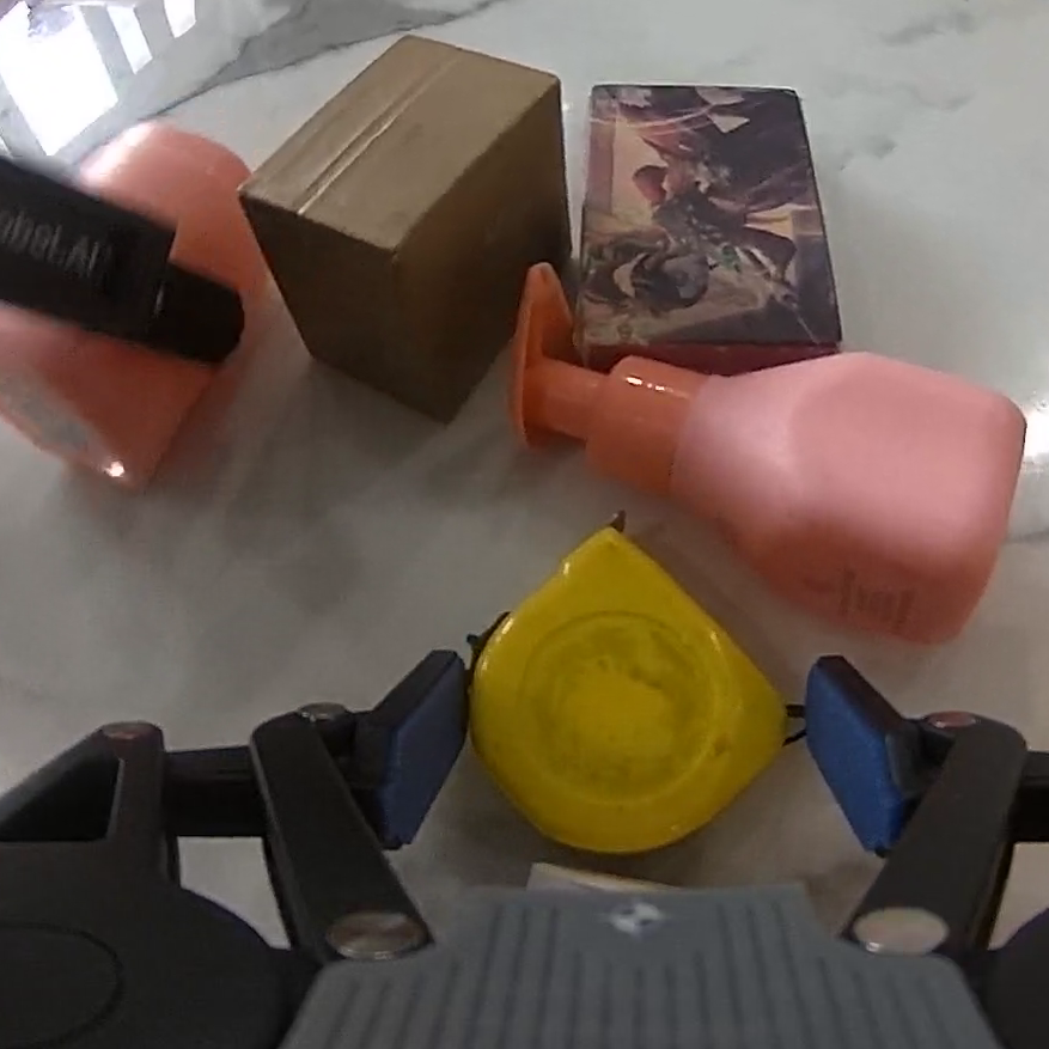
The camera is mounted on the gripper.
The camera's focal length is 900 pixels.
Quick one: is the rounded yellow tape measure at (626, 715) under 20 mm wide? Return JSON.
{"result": false}

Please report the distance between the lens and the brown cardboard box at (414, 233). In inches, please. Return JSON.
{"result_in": 6.1}

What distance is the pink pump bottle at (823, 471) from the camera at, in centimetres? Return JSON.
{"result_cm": 15.2}

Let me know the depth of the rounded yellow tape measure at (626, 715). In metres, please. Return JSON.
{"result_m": 0.138}

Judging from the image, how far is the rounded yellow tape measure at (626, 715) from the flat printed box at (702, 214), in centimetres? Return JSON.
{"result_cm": 11.9}

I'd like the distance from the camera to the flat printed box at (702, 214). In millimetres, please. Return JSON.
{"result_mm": 203}

